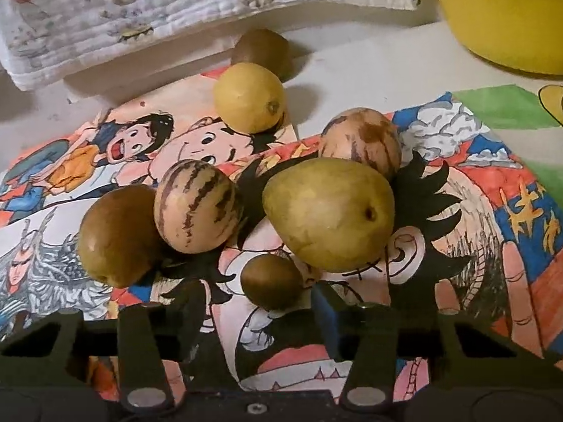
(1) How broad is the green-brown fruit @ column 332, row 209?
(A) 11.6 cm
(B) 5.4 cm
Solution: B
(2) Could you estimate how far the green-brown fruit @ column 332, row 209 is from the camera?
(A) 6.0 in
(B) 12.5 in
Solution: A
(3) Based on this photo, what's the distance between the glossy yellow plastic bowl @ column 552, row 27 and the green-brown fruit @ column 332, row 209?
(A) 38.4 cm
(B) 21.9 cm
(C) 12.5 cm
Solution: B
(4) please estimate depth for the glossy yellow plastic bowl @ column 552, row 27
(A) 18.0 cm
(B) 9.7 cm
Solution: A
